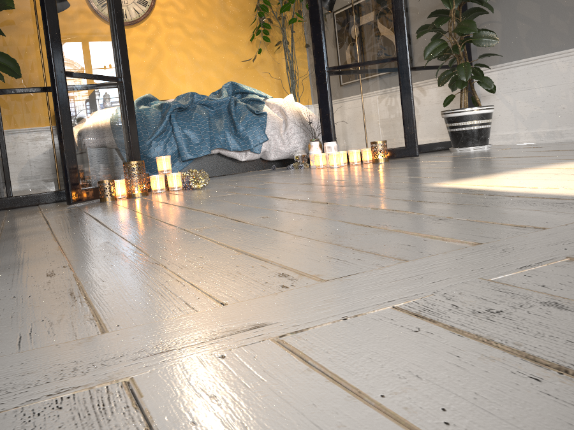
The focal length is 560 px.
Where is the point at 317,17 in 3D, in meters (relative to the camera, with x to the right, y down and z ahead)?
(0.21, -1.34, 3.74)

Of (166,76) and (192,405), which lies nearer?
(192,405)

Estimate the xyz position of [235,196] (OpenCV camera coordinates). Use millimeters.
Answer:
(-217, -79, 2382)

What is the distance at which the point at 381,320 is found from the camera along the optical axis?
65 centimetres

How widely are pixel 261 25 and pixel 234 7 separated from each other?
1.82 ft

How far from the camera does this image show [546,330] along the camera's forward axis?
22.4 inches

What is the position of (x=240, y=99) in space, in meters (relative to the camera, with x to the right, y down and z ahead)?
(-0.37, -0.91, 4.41)

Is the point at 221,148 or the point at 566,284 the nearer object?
the point at 566,284

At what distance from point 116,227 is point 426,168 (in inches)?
62.4

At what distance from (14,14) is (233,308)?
291cm

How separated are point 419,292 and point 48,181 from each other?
112 inches

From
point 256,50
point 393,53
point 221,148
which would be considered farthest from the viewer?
point 256,50

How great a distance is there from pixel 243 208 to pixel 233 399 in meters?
1.43

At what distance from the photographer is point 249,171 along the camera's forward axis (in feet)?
13.7

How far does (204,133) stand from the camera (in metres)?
3.90

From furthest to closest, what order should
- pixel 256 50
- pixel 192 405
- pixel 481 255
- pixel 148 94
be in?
1. pixel 256 50
2. pixel 148 94
3. pixel 481 255
4. pixel 192 405

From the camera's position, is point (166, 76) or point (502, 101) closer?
point (502, 101)

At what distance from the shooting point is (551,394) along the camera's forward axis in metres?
0.44

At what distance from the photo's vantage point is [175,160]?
386 centimetres

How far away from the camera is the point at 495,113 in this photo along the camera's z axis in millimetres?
4257

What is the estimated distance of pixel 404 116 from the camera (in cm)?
366

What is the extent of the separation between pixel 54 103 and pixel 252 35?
404cm

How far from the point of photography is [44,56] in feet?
10.1
